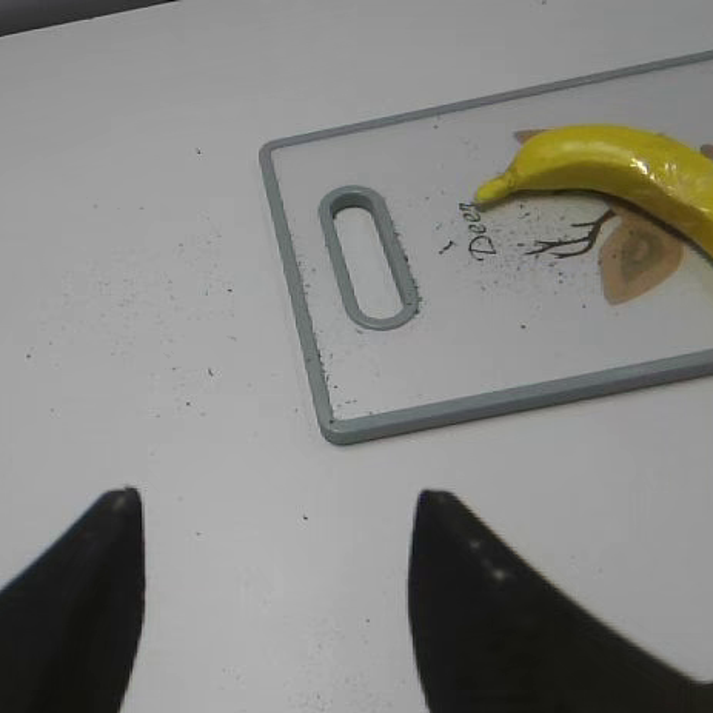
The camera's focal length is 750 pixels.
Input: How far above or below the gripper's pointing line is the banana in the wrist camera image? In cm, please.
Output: Approximately 1.9 cm up.
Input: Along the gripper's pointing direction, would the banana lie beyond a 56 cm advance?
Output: No
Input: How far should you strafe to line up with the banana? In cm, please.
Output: 19.8 cm right, more or less.
